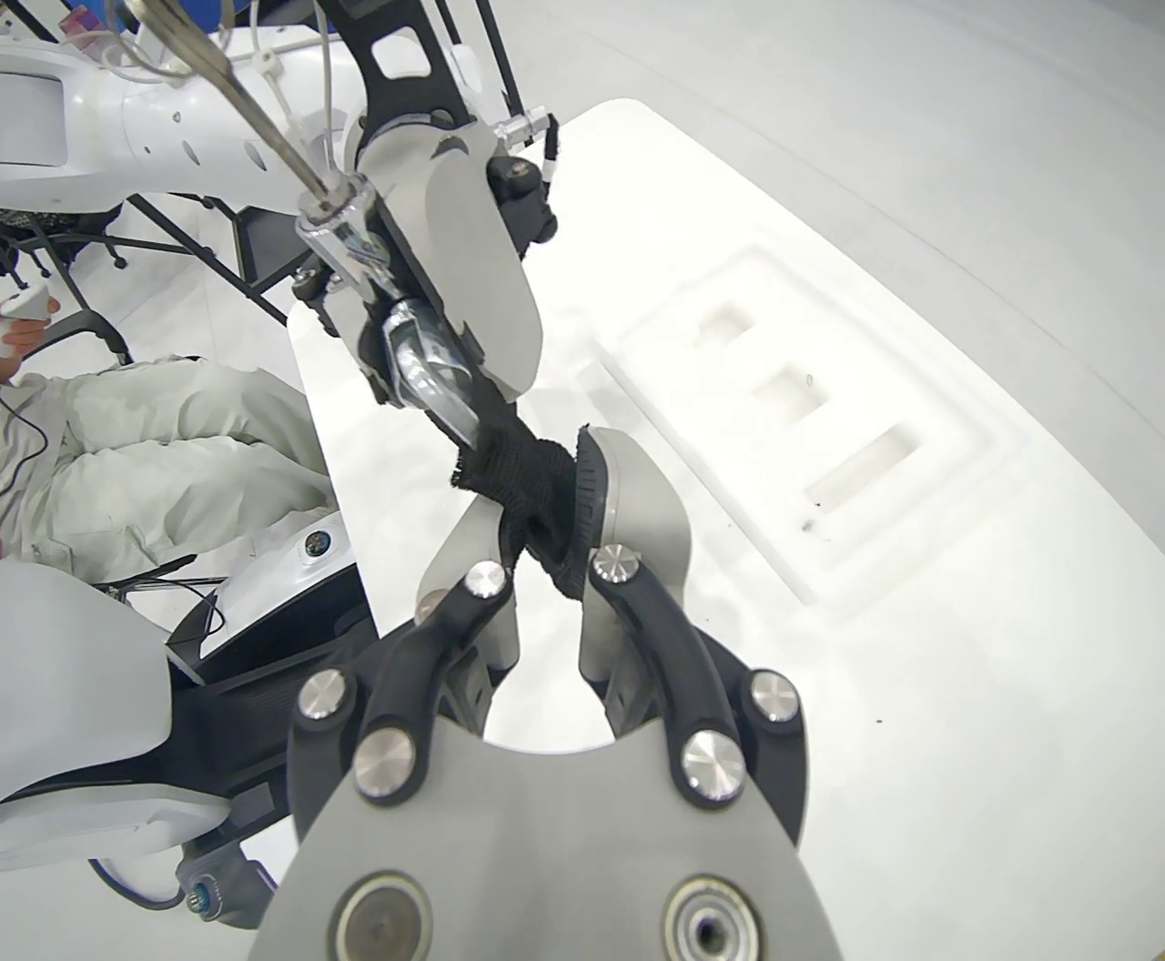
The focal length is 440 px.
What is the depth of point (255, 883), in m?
0.592
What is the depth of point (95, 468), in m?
0.666
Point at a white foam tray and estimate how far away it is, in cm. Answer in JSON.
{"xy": [911, 547], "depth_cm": 33.4}
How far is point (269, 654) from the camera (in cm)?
75.3
